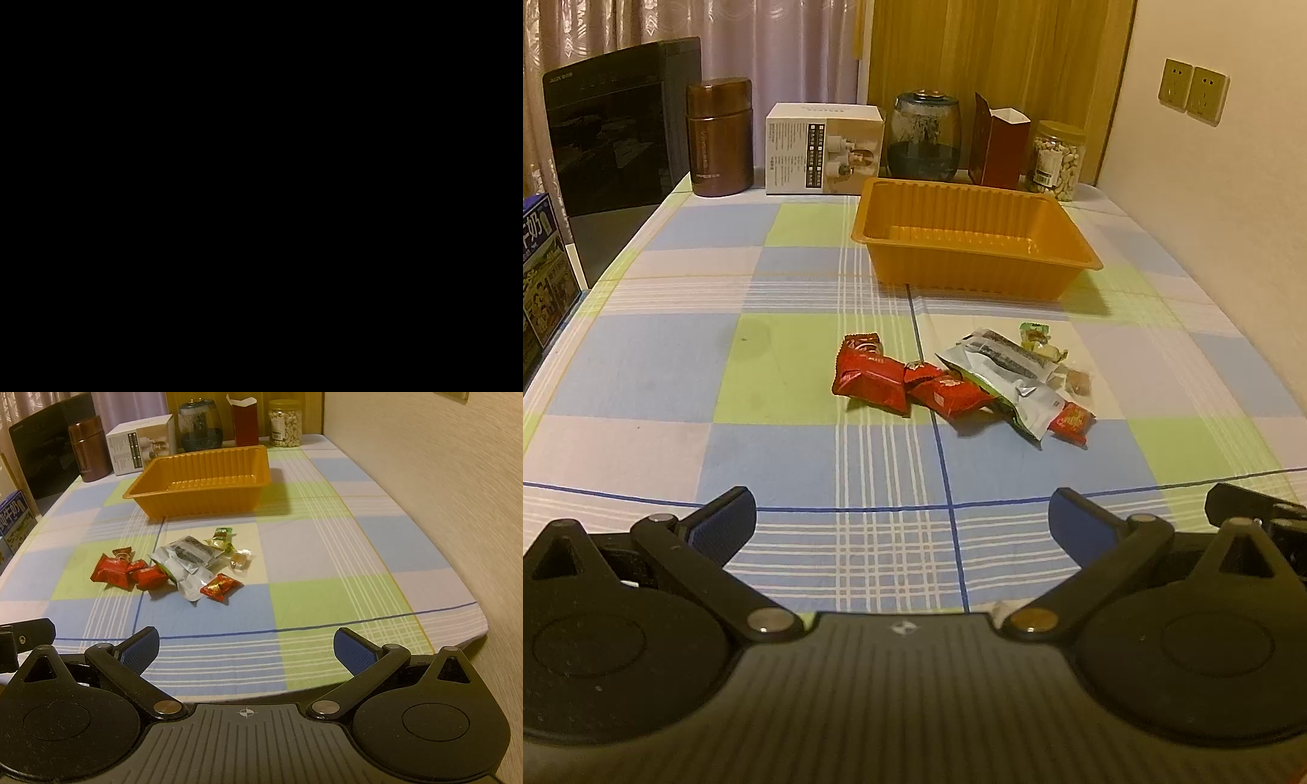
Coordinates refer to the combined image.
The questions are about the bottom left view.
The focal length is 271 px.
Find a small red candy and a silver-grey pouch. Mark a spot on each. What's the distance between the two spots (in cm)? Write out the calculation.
Small red candy: at (221, 586), depth ≈ 33.3 cm
Silver-grey pouch: at (185, 561), depth ≈ 36.1 cm
Gap in the image plane ≈ 6.1 cm
Depth gap = 36.1 - 33.3 = 2.8 cm
Distance = √(gap in the image plane² + depth gap²) = √(6.1² + 2.8²) = 6.7 cm
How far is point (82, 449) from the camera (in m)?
0.63
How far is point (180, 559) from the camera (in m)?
0.36
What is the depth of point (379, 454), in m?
0.52
